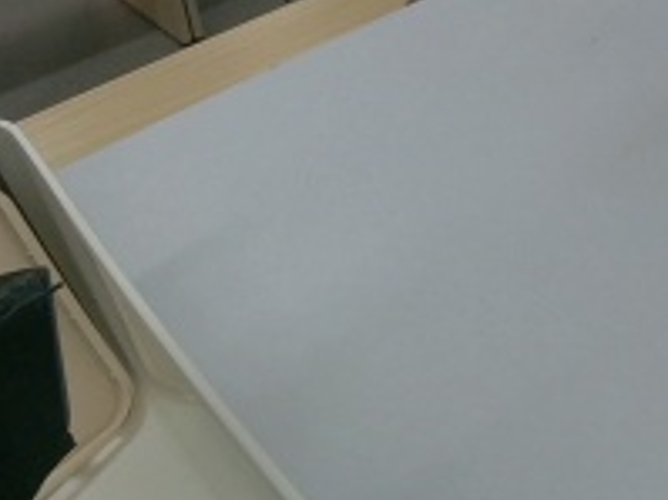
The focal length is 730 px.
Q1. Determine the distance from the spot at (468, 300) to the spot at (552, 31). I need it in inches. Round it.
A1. 9 inches

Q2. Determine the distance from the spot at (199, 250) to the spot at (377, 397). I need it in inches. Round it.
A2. 4 inches

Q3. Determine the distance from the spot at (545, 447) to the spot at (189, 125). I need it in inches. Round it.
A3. 10 inches

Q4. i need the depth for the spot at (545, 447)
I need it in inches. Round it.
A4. 10 inches

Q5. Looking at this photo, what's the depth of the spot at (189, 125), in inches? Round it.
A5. 16 inches

